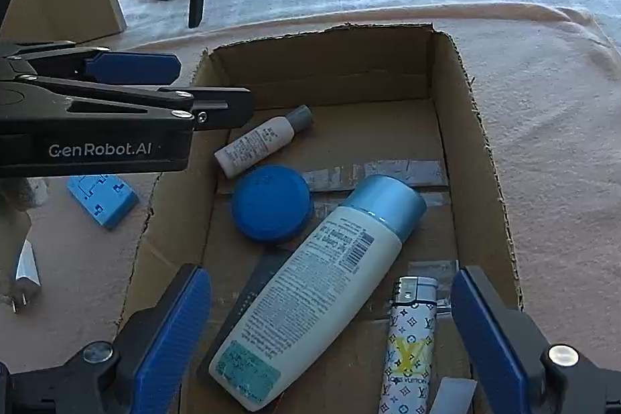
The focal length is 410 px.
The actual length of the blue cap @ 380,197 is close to 3.9 cm.
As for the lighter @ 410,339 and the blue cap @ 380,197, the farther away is the blue cap.
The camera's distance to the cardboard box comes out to 29.8 cm.
